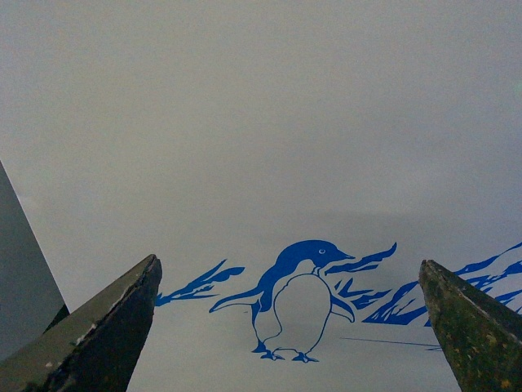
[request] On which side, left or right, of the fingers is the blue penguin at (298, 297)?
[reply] right
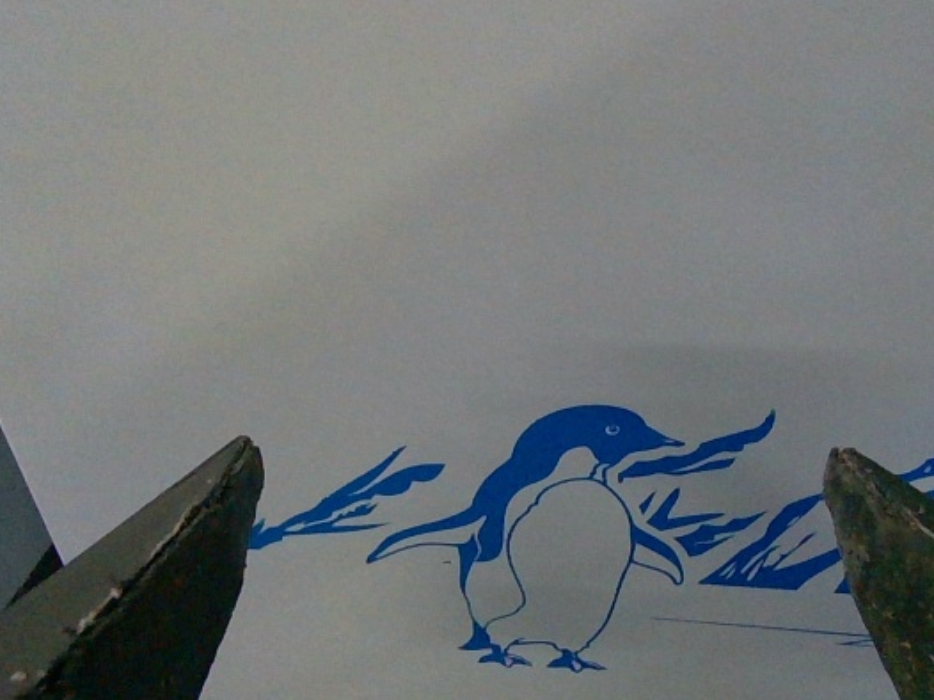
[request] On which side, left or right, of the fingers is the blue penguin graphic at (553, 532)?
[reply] right
